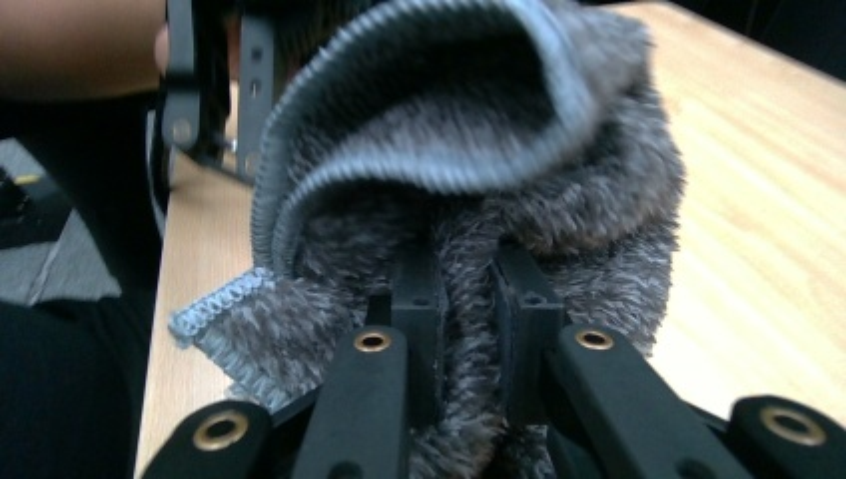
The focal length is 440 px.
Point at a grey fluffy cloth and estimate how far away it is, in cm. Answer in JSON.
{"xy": [465, 132], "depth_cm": 7.8}
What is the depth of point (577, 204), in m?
0.092
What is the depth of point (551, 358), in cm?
7.2
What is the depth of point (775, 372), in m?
0.209
